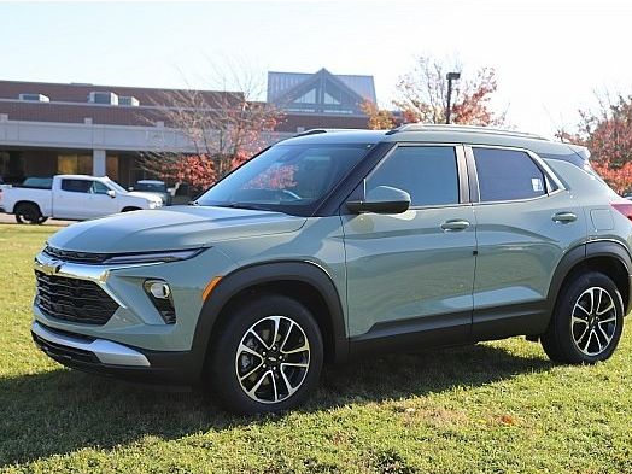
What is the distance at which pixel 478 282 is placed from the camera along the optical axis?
5293 millimetres

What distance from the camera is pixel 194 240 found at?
13.9 feet

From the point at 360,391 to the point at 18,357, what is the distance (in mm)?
2822

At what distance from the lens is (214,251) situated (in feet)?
13.9

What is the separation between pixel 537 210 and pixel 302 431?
2.73 m

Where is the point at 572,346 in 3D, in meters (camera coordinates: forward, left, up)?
(5.80, -2.10, -0.90)

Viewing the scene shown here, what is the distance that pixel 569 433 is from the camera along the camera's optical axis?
14.0 feet

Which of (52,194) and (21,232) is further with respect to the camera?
(52,194)

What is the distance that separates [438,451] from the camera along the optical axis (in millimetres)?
3946

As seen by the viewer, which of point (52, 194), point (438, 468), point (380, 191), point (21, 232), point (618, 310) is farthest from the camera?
point (52, 194)

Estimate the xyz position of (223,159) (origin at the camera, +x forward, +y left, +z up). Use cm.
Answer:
(2764, 357, 299)

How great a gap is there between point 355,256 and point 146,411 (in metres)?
1.67

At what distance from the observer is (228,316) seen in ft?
14.3

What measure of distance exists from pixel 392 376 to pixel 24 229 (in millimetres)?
17188

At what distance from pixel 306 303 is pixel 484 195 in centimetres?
173

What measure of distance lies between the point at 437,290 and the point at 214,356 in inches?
68.0

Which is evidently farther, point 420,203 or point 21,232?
point 21,232

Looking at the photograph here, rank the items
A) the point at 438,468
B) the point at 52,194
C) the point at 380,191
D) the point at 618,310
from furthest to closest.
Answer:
the point at 52,194, the point at 618,310, the point at 380,191, the point at 438,468

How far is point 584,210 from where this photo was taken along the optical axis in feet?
19.5

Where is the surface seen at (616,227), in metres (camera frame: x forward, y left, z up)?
(6.10, -2.58, 0.08)

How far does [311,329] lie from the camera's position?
4552mm

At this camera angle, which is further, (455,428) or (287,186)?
(287,186)

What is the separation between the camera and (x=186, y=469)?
3.66m
